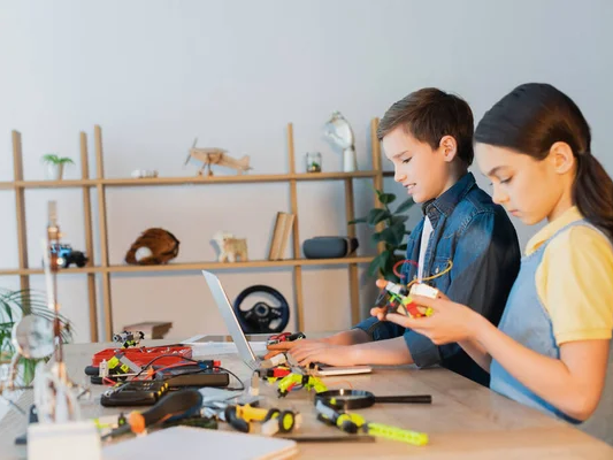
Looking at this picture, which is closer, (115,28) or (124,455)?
(124,455)

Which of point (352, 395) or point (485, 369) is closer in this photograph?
point (352, 395)

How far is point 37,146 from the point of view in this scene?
4253mm

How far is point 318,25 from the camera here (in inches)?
173

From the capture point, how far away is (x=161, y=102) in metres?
4.31

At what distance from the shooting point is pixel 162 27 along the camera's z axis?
4.31 m

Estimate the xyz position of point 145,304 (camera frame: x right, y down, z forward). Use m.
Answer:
(-0.88, 0.41, 4.32)

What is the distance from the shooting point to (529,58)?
14.7 ft

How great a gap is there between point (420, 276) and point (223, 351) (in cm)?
56

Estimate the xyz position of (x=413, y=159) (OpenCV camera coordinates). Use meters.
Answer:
(0.27, -0.18, 2.02)

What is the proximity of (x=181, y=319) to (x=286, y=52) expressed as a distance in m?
1.59

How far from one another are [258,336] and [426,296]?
1.18m

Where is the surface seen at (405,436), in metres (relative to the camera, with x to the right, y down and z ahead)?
(0.14, 0.28, 1.08)

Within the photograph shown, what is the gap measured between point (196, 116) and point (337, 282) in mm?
1210

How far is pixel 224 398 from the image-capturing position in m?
1.37

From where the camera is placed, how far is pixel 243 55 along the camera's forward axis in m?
4.36

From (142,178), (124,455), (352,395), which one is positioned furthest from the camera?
(142,178)

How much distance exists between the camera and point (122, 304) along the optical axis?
169 inches

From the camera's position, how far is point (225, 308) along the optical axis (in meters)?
1.75

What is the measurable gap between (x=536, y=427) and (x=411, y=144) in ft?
3.32

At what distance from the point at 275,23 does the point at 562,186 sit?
3.20 metres

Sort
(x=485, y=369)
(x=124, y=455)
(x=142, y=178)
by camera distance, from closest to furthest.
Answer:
(x=124, y=455) < (x=485, y=369) < (x=142, y=178)

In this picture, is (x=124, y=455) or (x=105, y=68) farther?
(x=105, y=68)
